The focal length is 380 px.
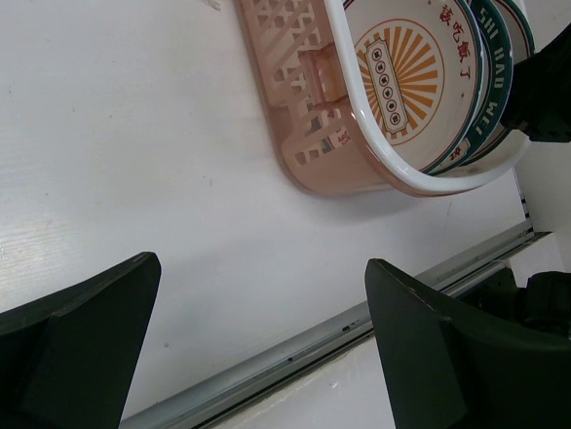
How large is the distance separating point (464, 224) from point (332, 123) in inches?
15.73

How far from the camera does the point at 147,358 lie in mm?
333

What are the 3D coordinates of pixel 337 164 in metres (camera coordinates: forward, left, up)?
(0.350, -0.047, 0.046)

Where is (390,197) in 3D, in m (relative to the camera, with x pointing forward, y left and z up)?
(0.534, -0.145, 0.024)

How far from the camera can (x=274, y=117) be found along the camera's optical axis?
0.426 metres

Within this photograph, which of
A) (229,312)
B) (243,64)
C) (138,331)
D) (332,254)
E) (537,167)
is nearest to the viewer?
(138,331)

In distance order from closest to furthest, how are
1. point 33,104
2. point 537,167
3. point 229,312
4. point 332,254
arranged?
point 33,104
point 229,312
point 332,254
point 537,167

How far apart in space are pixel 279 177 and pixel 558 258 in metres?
0.650

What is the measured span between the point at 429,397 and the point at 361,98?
242 millimetres

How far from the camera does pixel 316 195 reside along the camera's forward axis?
0.463 m

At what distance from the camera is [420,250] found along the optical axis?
554mm

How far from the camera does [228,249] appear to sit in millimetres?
392

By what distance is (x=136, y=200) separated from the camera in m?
0.349

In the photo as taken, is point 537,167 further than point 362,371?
Yes

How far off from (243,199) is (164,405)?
0.693 ft

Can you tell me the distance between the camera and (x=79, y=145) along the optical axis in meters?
0.329

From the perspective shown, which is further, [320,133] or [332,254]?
[332,254]

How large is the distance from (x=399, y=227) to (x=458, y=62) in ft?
0.833

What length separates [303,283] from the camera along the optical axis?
0.436 meters

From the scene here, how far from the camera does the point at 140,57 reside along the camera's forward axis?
37.1 centimetres

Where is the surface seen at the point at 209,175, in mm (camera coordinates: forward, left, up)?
(391, 78, 39)

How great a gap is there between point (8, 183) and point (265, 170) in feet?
0.788

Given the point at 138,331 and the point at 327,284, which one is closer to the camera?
the point at 138,331
